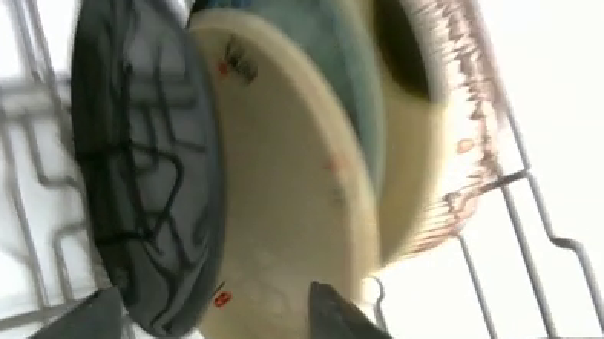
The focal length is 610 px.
If this photo were flipped left to right, which half would the black plate at (169, 287) appear in, left or right? Return JSON. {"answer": "right"}
Suppose the left side of the image were blacked out. Would the black plate at (169, 287) be hidden? Return JSON. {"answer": "yes"}
